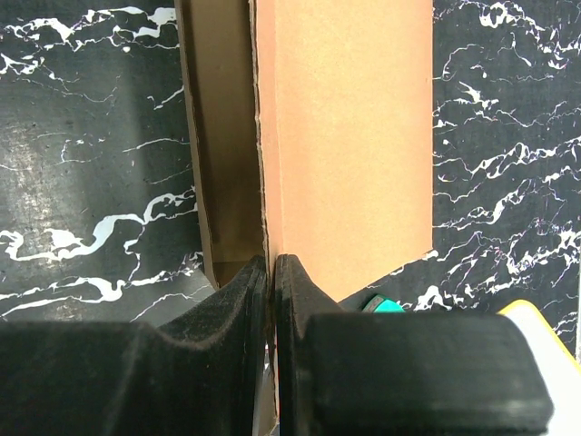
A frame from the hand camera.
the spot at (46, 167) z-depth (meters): 0.24
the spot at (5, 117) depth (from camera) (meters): 0.23
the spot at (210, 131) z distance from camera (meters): 0.27
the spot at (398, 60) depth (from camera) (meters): 0.24
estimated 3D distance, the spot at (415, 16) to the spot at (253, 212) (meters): 0.19
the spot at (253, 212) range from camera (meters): 0.30
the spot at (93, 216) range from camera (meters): 0.26
